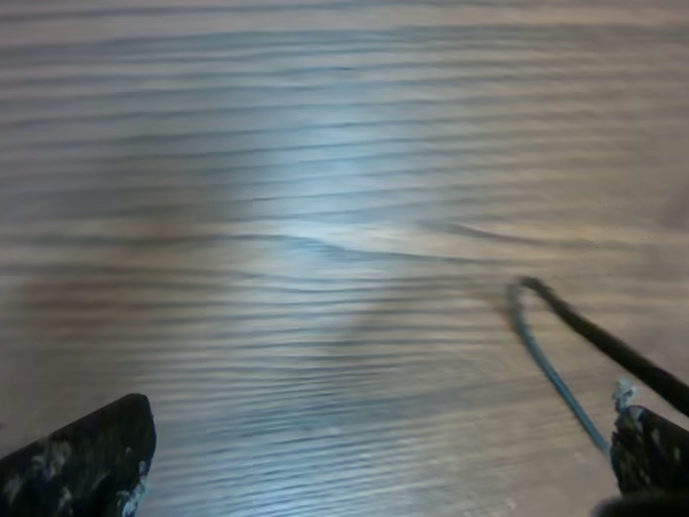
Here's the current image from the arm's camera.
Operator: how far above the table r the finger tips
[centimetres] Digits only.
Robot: 9.4
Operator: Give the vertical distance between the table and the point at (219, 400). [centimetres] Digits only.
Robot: 0.0
